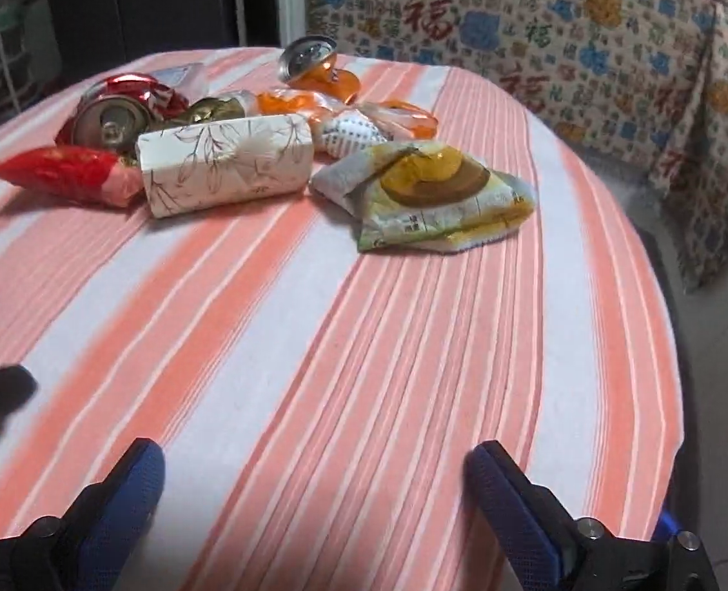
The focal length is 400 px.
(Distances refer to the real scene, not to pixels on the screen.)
Between pixel (340, 575) and pixel (304, 40), how far is it?
=> Roughly 34.3 cm
camera to pixel (503, 360) distance pls
=> Roughly 13.7 cm
Which object lies further away from the lens, pixel (444, 532) or pixel (304, 40)?
=> Pixel (304, 40)
Depth check: which is nearer the camera, pixel (436, 158) or pixel (340, 575)?
=> Pixel (340, 575)
Find the distance between pixel (341, 3) and the camera.
=> Roughly 77.8 cm
Depth estimate for pixel (64, 488), please.
=> Roughly 8.8 cm
